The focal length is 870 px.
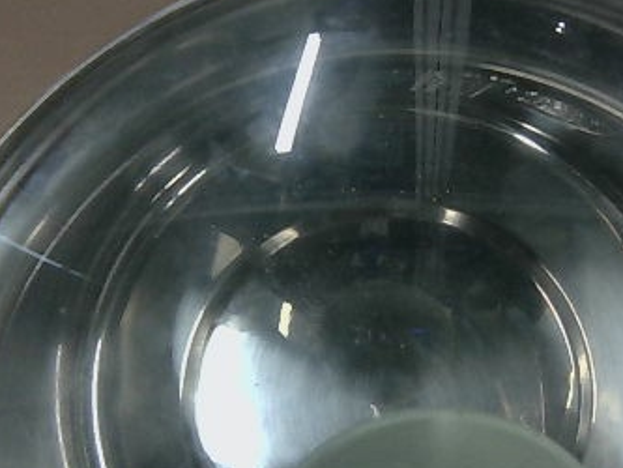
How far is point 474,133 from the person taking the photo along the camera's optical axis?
0.26 metres

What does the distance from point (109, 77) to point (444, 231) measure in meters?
0.13

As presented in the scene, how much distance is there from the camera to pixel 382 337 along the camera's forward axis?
0.30m

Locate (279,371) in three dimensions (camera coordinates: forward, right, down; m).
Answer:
(0.296, -0.011, 0.047)

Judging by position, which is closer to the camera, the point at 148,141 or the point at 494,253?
the point at 148,141

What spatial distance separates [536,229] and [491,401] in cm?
6.1

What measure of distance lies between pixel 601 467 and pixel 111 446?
0.507 feet

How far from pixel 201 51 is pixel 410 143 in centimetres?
8.2

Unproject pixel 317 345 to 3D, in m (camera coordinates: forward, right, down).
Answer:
(0.295, 0.002, 0.038)

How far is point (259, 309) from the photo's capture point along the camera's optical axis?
0.954ft

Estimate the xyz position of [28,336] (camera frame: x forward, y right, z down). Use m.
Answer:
(0.230, -0.073, 0.027)

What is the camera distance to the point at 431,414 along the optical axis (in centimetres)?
16.6

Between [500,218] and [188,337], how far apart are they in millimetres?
109

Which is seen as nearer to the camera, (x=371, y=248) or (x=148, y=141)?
(x=148, y=141)

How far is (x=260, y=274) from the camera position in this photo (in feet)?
0.94

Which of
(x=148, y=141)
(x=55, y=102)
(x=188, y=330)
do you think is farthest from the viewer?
(x=188, y=330)

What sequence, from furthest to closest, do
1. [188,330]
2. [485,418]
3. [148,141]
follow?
[188,330] > [148,141] > [485,418]

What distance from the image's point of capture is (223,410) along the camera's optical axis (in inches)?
11.49

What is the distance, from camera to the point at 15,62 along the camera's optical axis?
1.046 feet

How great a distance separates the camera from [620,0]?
0.624 ft

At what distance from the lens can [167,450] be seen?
28.3cm

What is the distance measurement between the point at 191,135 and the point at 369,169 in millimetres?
64
